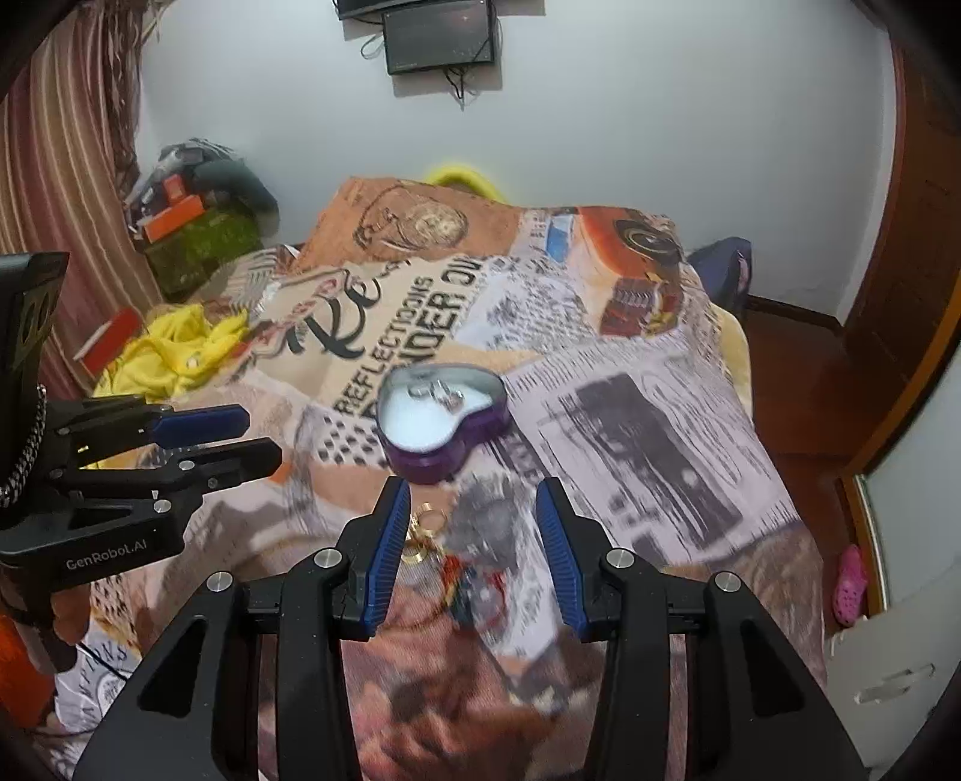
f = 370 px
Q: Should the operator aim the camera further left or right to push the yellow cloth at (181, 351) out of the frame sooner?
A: right
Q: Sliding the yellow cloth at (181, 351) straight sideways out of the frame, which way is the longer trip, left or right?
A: right
